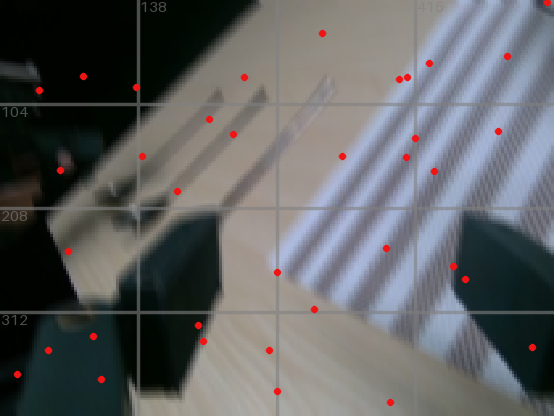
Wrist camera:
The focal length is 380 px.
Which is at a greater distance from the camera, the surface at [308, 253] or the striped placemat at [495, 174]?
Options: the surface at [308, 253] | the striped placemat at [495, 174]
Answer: the surface at [308, 253]
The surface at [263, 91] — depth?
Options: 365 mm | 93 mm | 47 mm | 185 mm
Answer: 365 mm
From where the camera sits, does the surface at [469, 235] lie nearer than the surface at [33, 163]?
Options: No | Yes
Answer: Yes
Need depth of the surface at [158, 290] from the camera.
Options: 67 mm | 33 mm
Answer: 67 mm
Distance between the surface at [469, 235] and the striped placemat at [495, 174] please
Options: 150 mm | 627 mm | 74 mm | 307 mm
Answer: 74 mm
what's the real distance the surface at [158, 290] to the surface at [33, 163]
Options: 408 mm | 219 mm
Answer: 408 mm
